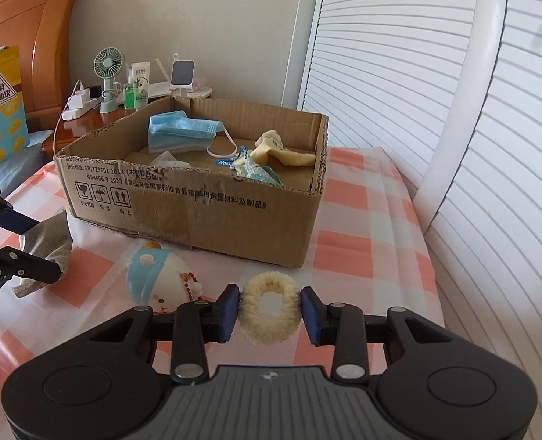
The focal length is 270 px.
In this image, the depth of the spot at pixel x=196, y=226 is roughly 8.5 inches.
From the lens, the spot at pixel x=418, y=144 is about 15.9 inches away.
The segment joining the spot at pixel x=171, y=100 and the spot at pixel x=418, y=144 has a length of 16.3 inches.
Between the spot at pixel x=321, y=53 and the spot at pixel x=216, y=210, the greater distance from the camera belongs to the spot at pixel x=321, y=53.
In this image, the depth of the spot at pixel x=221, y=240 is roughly 8.7 inches.
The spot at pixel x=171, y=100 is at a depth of 15.4 inches.
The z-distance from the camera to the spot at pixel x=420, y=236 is 11.5 inches.
